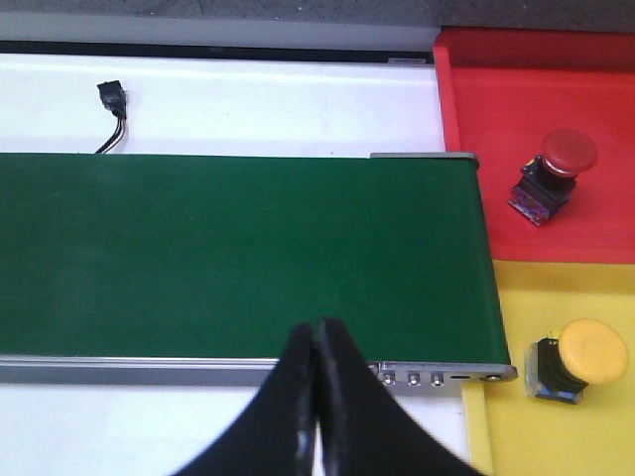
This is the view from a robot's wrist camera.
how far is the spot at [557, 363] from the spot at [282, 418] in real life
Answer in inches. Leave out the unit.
10.9
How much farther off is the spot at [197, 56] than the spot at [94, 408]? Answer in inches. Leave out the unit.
6.7
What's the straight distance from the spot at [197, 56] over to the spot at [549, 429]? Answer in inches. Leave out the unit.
17.9
